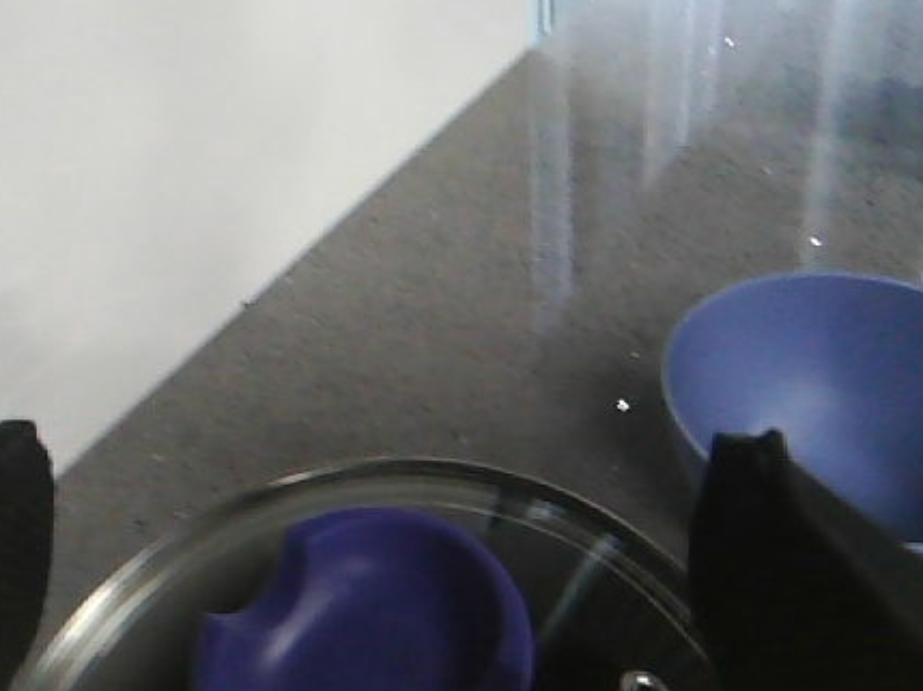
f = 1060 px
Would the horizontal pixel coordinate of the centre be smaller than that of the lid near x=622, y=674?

Yes.

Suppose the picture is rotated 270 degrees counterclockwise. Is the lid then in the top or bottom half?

Bottom.

